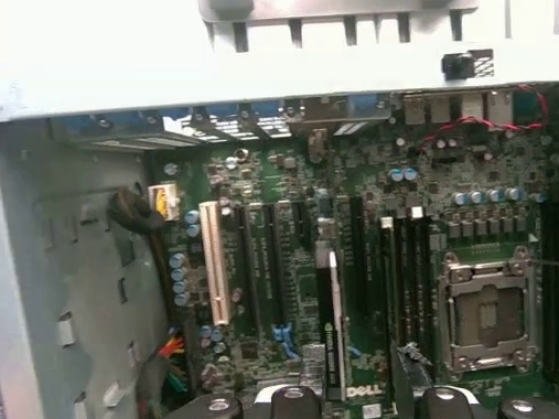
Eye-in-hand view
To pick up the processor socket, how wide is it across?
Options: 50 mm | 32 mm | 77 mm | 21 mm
77 mm

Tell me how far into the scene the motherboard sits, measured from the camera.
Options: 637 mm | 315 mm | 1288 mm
315 mm

